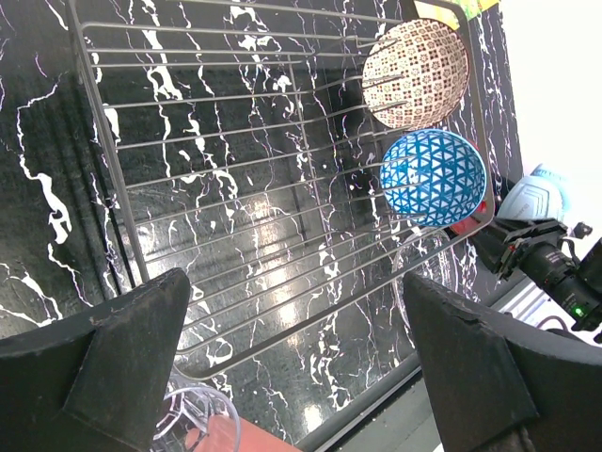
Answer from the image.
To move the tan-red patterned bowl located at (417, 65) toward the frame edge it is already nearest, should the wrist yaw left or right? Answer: Left
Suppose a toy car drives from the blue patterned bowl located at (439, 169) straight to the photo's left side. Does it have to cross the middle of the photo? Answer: Yes
